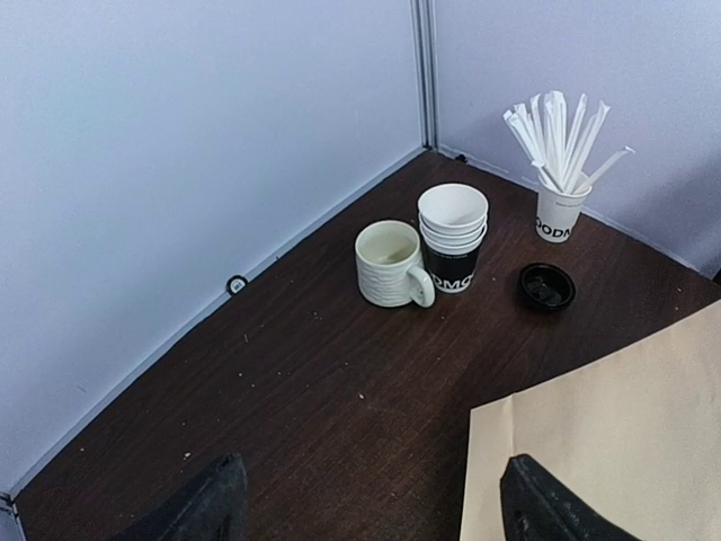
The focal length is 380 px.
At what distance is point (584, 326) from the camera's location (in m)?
0.482

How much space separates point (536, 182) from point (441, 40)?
35.9 cm

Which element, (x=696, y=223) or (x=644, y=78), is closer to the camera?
(x=644, y=78)

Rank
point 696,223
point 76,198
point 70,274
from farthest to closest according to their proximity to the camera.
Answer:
point 696,223
point 70,274
point 76,198

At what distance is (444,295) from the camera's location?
0.552 meters

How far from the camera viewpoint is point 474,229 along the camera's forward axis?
1.477 feet

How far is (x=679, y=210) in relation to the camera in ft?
1.715

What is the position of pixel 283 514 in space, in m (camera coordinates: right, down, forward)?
(-0.101, 0.269, 0.375)

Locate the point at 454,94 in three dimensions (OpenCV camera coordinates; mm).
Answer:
(181, -404, 735)

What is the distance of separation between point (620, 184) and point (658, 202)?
3.27 inches

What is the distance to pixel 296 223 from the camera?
0.691 metres

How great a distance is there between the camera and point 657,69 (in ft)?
1.349

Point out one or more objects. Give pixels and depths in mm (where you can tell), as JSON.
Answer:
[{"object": "white ceramic mug", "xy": [389, 263]}, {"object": "loose black lid", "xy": [546, 285], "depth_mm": 532}]

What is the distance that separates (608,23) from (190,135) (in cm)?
66.1

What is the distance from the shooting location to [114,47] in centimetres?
32.2

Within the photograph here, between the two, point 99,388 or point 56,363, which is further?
point 99,388

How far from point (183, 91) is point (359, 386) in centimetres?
45.8

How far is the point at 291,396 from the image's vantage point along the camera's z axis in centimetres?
47.6
